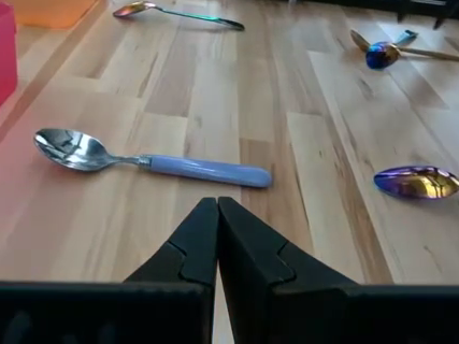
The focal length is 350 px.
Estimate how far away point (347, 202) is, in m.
0.24
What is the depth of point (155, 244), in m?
0.20
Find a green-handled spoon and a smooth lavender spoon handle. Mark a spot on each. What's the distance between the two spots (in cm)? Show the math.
Green-handled spoon: at (416, 182), depth ≈ 24.9 cm
Smooth lavender spoon handle: at (234, 173), depth ≈ 24.5 cm
Offset across the image ≈ 13.2 cm
Depth offset = 24.9 − 24.5 = 0.4 cm
Total distance = √(offset across the image² + depth offset²) = √(13.2² + 0.4²) = 13.2 cm
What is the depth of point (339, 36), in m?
0.47
